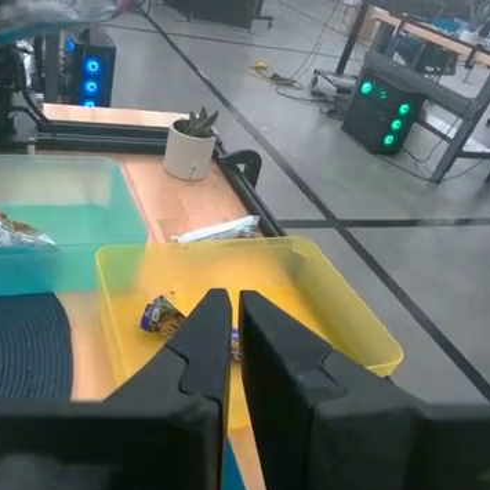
Operator: Tell me how much farther the gripper must advance to line up with the yellow tray at pixel (276, 267).
[A] 399 millimetres
[B] 236 millimetres
Robot: [A] 399 millimetres
Operator: Left of the end effector or right of it, where's the yellow tray at pixel (276, 267)?
[A] right
[B] left
Robot: [A] right
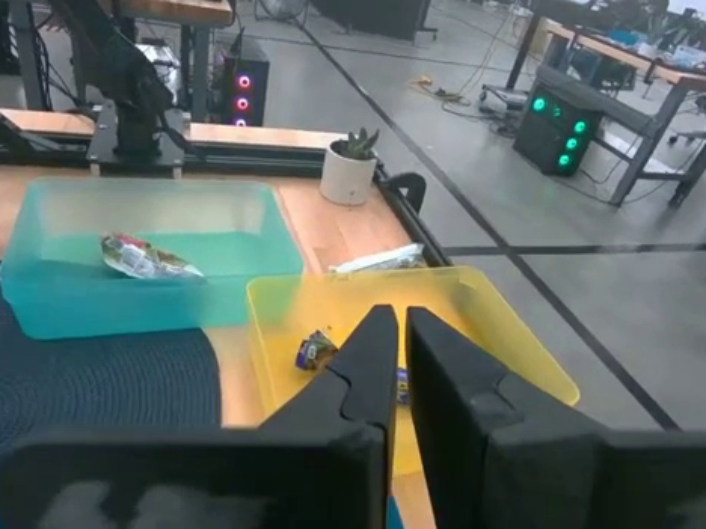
Operator: Tell me how much farther the gripper must advance to line up with the yellow tray at pixel (299, 305).
[A] 608 millimetres
[B] 336 millimetres
Robot: [B] 336 millimetres
Operator: Left of the end effector or right of it, where's the yellow tray at pixel (299, 305)?
[A] right
[B] left
Robot: [B] left
